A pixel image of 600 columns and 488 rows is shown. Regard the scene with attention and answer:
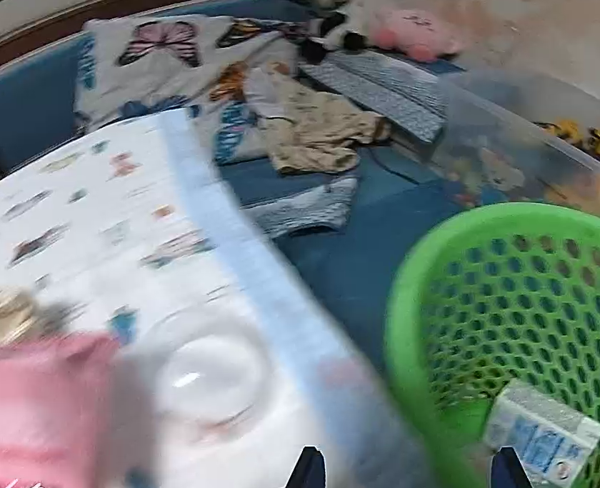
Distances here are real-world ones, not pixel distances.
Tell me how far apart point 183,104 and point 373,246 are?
0.630 meters

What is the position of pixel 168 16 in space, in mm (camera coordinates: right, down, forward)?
(-402, -661, 1104)

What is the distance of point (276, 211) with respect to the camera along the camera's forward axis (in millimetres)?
841

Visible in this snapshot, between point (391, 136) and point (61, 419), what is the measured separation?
3.309 ft

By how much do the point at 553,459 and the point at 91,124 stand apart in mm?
1149

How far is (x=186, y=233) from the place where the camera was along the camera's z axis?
0.303 m

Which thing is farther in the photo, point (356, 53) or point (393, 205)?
point (356, 53)

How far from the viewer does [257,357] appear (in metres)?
0.215

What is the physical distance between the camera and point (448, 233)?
0.264m

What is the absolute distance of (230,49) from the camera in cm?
107.9

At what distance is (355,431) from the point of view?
0.178m

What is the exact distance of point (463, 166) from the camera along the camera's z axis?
0.787 meters

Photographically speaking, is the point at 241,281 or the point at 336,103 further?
the point at 336,103

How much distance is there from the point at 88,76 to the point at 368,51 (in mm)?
715

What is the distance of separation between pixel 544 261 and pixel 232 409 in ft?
0.856

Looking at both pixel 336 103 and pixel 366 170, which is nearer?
pixel 366 170

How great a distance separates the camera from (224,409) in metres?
0.193

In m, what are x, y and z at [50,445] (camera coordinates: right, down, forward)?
(-0.093, 0.062, 0.126)

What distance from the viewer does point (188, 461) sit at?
0.174m

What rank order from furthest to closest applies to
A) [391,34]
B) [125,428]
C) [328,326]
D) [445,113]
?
[391,34] > [445,113] > [328,326] > [125,428]

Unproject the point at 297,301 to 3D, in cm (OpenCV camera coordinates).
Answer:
(-0.1, 3.2, 24.1)

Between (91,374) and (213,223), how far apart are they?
164mm

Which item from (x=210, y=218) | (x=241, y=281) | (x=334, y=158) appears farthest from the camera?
(x=334, y=158)
